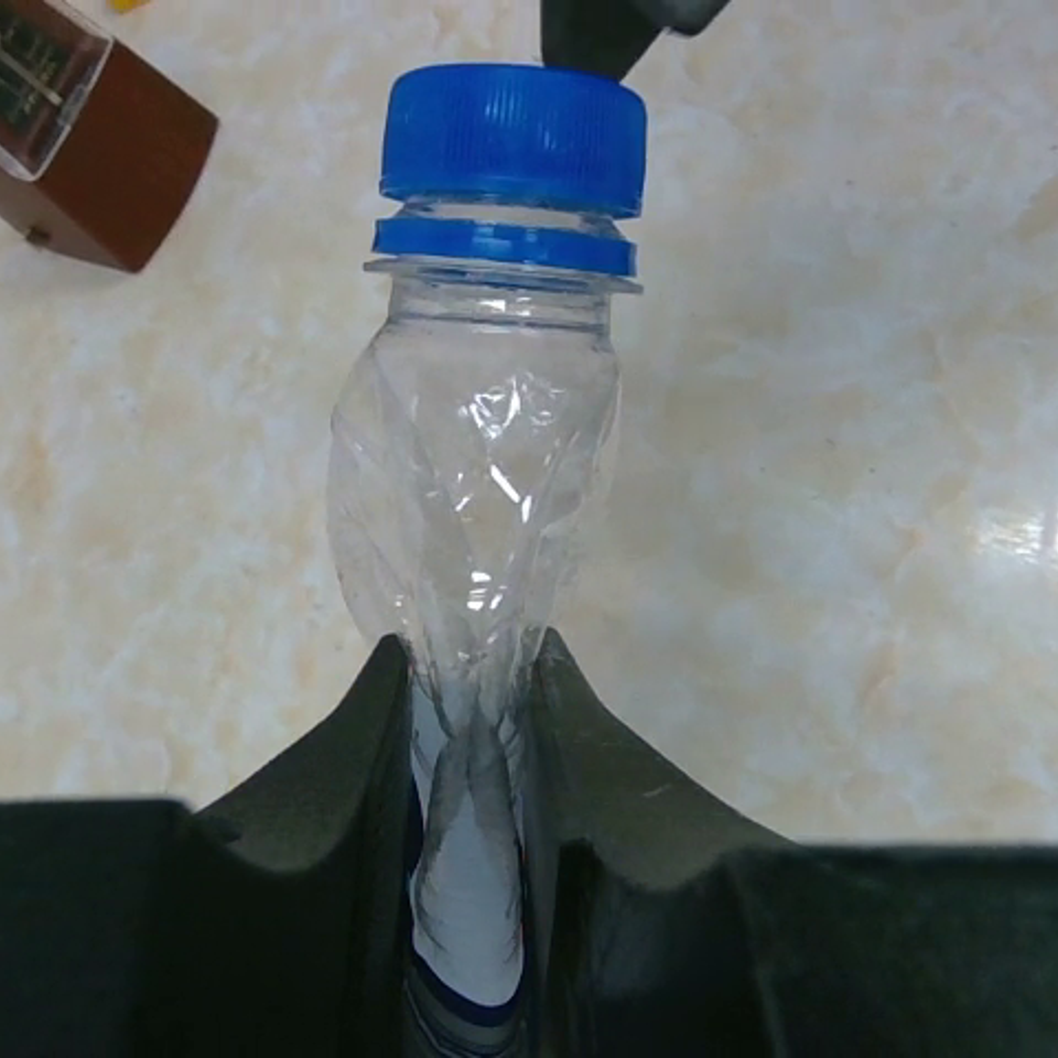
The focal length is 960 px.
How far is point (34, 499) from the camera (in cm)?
45.3
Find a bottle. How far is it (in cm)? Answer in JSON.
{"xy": [481, 395], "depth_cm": 10.9}
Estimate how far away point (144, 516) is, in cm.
42.1
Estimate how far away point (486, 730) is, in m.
0.117
